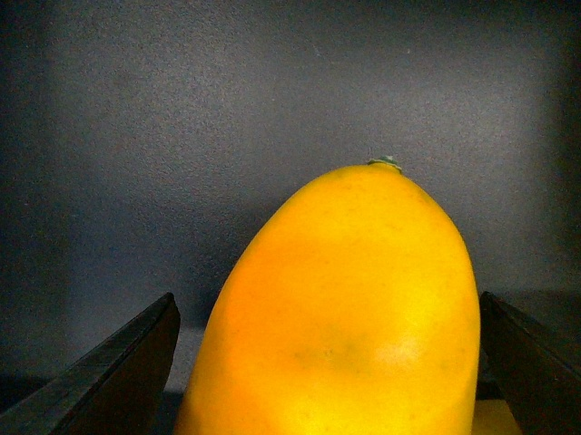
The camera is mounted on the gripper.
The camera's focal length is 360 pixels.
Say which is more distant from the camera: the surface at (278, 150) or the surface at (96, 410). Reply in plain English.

When the surface at (278, 150) and the surface at (96, 410) are compared by camera distance, the farther is the surface at (278, 150).

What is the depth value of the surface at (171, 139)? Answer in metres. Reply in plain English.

Along the camera's viewing axis, the surface at (171, 139) is 0.116 meters out.

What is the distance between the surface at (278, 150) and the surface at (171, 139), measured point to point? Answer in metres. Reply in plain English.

Going straight from the surface at (278, 150) to the surface at (171, 139) covers 0.035 meters.

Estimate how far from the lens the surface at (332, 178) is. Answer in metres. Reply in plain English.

The estimated depth of the surface at (332, 178) from the camera is 0.087 meters.

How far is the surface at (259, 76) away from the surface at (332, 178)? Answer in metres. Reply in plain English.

The straight-line distance between the surface at (259, 76) and the surface at (332, 178) is 0.048 meters.

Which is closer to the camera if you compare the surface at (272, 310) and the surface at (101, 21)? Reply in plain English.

Measured from the camera, the closer of the surface at (272, 310) and the surface at (101, 21) is the surface at (272, 310).

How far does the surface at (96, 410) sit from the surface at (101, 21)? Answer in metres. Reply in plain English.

The Euclidean distance from the surface at (101, 21) to the surface at (96, 410) measures 0.115 meters.

